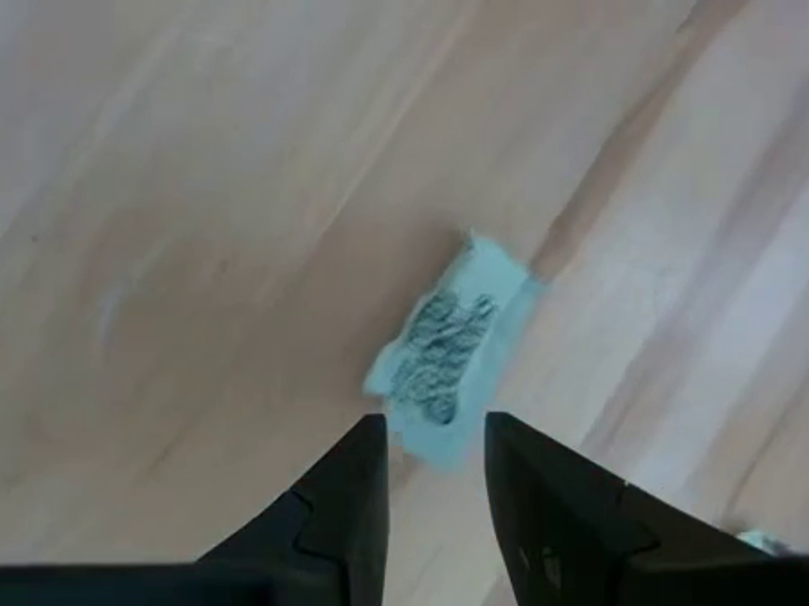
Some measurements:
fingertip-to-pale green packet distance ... 0.026 meters
